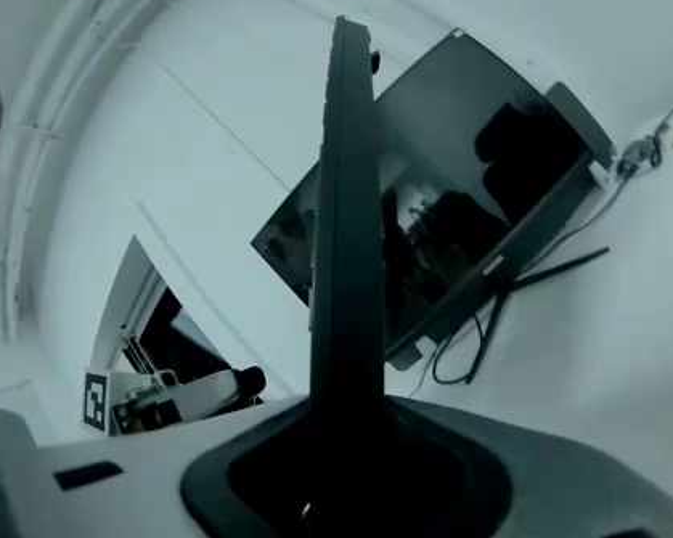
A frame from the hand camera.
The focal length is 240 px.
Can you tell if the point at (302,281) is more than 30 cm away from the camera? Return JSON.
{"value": true}
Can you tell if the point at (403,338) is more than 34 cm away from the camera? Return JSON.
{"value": true}
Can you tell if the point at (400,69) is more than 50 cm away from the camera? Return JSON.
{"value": true}
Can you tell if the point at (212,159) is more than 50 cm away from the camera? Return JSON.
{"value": true}
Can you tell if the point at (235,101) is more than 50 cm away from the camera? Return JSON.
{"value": true}
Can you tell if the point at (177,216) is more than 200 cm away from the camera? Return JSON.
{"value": false}
